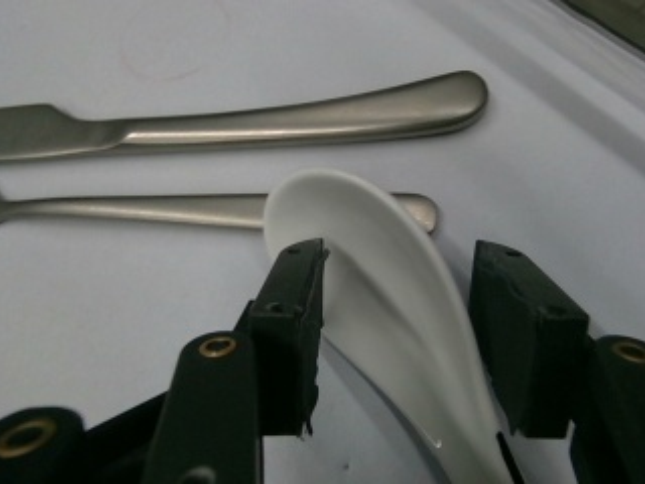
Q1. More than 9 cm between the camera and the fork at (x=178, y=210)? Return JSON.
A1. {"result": true}

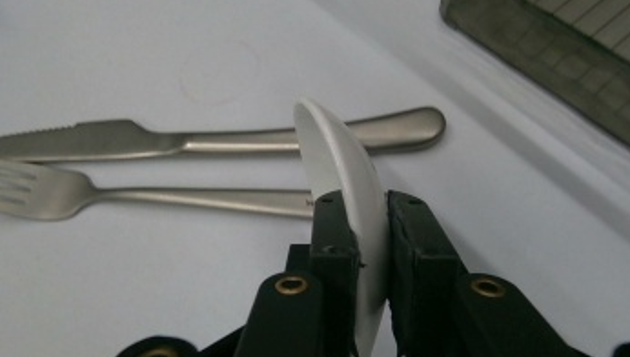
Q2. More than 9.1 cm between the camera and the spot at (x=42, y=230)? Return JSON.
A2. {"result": true}

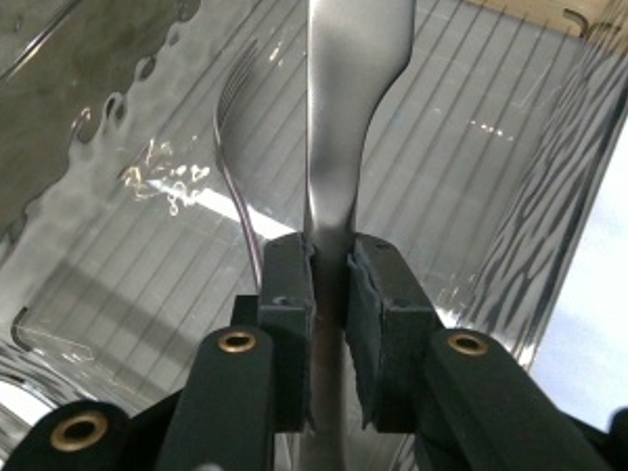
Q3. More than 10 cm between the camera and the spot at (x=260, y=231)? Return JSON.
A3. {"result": true}

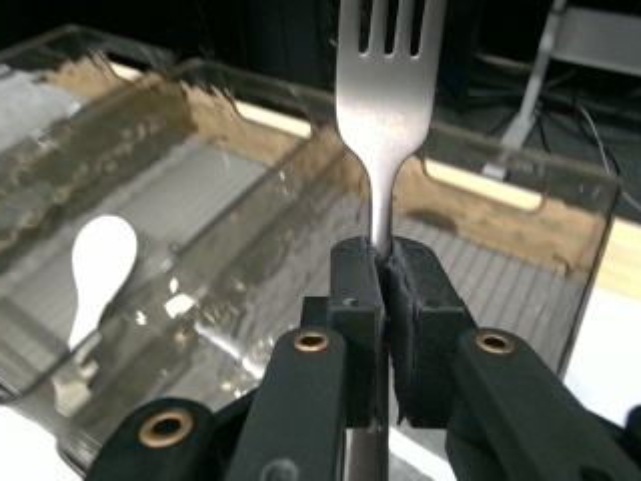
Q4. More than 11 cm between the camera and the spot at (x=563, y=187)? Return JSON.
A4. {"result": true}

